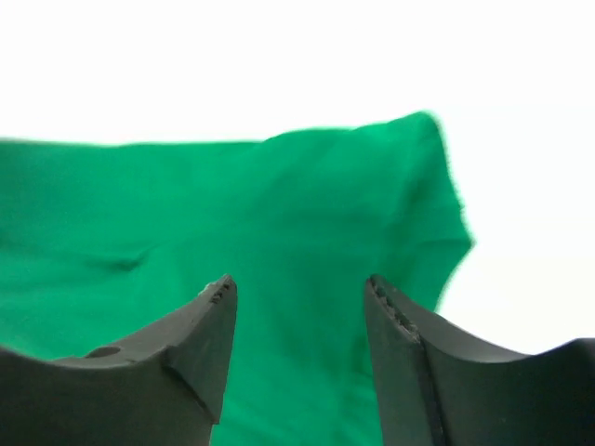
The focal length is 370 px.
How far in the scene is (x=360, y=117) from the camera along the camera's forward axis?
0.763 feet

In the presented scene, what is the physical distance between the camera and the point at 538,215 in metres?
0.210

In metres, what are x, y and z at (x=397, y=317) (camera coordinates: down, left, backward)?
(0.025, -0.026, -0.098)

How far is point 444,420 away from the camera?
2.54 inches

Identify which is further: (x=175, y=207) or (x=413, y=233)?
(x=175, y=207)

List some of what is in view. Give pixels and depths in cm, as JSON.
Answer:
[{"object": "shirt", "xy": [233, 205], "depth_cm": 26.0}]

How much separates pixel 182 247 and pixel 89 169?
10.7 cm

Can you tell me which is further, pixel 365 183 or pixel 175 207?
pixel 175 207

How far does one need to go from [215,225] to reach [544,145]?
0.705 feet

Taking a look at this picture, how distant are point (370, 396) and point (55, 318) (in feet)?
0.860

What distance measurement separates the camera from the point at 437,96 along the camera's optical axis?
0.719 ft

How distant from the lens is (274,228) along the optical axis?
25.3cm

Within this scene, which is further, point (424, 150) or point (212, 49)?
point (212, 49)

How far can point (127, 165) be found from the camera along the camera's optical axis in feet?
0.938

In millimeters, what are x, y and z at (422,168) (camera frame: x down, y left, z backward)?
(-35, -73, -222)

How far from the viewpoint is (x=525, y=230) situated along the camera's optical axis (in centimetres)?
21.3

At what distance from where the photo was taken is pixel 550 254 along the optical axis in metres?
0.210

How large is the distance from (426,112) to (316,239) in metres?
0.105
